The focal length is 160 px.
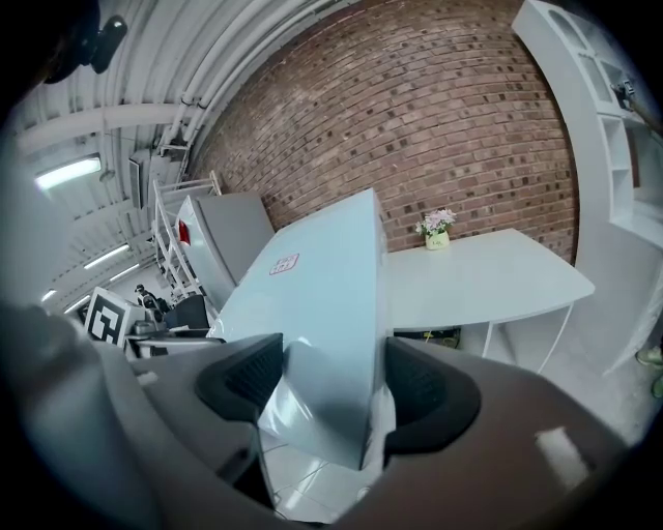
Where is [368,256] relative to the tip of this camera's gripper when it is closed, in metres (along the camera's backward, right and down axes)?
(-0.009, 0.033, -0.058)

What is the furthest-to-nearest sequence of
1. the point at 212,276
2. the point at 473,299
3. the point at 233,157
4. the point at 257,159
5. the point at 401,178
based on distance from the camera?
the point at 233,157 → the point at 257,159 → the point at 212,276 → the point at 401,178 → the point at 473,299

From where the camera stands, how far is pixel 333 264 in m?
0.126

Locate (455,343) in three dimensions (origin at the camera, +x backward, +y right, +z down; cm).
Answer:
(-84.4, 83.6, 55.5)

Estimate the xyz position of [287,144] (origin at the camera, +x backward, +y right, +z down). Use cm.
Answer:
(-91.2, -32.1, -82.4)

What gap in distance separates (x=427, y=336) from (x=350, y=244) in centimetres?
120.5

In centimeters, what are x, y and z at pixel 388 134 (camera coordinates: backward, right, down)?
(-66.9, 29.5, -68.7)

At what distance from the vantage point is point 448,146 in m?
0.575

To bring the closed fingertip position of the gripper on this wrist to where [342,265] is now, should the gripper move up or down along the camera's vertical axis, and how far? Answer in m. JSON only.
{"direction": "up", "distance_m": 0.051}

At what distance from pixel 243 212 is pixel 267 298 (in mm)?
1073

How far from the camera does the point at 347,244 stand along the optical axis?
134 mm

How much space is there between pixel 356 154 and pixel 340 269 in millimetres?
922

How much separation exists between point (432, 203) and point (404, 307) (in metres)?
0.619

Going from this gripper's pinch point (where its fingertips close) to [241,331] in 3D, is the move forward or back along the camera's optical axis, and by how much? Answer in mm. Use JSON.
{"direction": "forward", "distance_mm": 22}

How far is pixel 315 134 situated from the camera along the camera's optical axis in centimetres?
81.5

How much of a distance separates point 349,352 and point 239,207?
1.165 meters

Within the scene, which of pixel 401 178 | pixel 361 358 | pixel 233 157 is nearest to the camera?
pixel 361 358

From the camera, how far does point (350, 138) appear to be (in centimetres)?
75.5

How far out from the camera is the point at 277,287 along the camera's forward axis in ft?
0.466

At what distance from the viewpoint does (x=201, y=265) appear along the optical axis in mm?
876

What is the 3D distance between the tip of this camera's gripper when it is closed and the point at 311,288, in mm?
37

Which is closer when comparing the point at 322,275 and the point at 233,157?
the point at 322,275

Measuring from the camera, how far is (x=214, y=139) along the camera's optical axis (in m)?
1.150

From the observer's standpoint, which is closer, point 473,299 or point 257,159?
point 473,299

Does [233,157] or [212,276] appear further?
[233,157]

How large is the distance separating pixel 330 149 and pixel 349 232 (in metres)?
0.948

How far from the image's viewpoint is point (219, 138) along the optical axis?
112.5 cm
